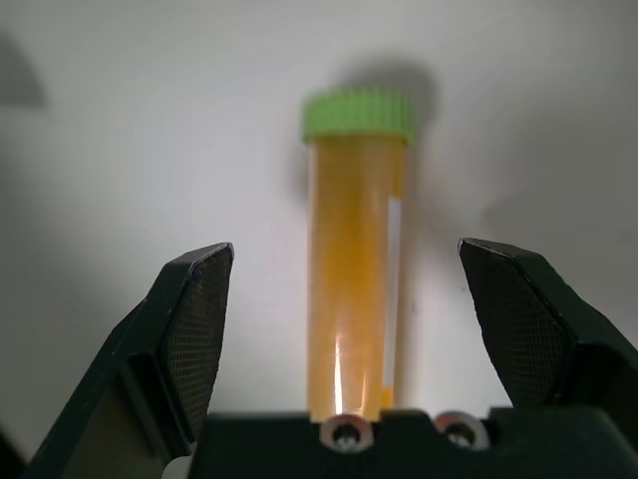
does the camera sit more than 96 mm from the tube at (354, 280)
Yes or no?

Yes

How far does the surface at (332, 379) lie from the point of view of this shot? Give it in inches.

The surface at (332, 379) sits about 4.7 in away.

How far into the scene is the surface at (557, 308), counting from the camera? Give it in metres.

Somewhere near 0.067 m.

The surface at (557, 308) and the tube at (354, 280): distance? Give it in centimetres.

Roughly 6.1 cm in a straight line.

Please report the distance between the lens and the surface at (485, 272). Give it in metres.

It's roughly 0.091 m from the lens.

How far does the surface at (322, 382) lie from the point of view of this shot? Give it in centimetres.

Somewhere near 12.1 cm.

